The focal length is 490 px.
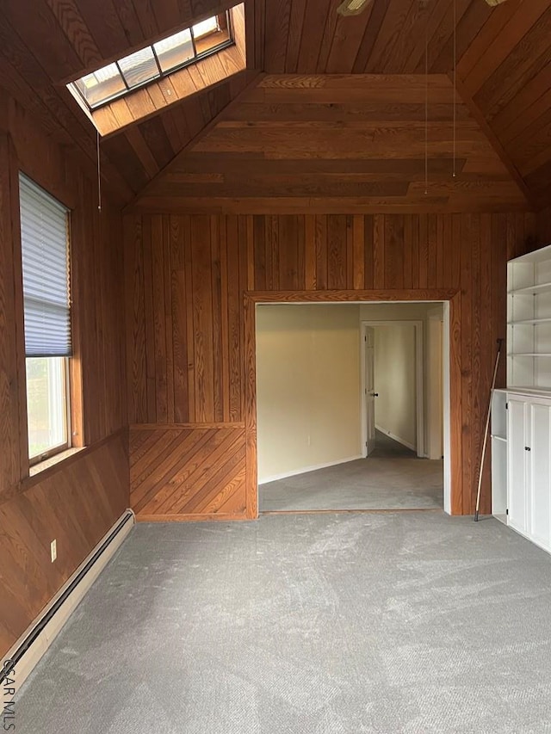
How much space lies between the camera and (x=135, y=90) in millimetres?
3107

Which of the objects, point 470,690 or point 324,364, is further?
point 324,364

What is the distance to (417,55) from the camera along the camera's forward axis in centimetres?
328

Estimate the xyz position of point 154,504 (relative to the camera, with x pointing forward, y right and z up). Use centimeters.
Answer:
(447, -110, -125)

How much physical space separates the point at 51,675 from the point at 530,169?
4724 mm

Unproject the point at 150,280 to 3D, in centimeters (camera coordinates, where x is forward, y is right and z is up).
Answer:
(444, -113, 78)

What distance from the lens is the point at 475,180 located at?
13.9ft

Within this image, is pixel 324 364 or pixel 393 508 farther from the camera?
pixel 324 364

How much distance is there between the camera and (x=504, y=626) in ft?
8.63

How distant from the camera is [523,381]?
444 cm

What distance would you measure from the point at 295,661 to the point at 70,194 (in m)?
2.98

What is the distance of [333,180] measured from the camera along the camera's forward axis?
4.14m

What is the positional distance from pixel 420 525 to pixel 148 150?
3739 millimetres

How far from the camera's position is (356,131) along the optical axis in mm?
3768

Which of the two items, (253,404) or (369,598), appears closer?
(369,598)

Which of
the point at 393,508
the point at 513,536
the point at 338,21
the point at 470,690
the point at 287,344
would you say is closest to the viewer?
the point at 470,690

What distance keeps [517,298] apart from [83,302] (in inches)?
144

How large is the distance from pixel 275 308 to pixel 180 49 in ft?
10.7

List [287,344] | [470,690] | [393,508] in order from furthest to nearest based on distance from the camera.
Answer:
[287,344] → [393,508] → [470,690]

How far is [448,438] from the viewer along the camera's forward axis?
4.58 metres

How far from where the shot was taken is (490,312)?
4.52 metres

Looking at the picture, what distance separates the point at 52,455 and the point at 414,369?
19.1ft

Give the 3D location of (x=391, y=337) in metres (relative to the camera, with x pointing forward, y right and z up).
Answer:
(8.89, 2.09, 0.53)
